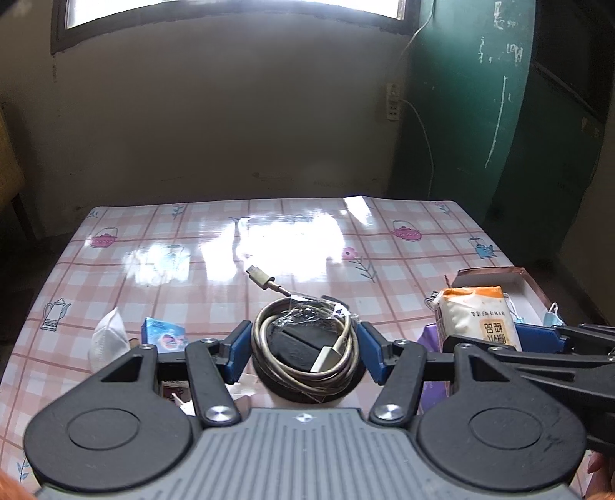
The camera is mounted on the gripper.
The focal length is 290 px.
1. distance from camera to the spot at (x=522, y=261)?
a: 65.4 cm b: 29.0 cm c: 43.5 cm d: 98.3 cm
d
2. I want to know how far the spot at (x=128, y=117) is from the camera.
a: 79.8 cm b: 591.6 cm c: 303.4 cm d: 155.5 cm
a
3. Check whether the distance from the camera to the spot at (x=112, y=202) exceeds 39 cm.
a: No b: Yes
b
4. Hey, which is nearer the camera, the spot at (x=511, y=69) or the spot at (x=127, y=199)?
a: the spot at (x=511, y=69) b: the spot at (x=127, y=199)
a
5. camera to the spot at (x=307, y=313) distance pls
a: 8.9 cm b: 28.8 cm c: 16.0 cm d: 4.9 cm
c
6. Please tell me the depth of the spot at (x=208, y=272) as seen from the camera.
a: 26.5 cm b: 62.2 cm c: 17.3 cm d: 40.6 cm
d
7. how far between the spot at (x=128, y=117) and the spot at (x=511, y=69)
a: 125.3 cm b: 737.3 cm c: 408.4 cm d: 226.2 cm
a
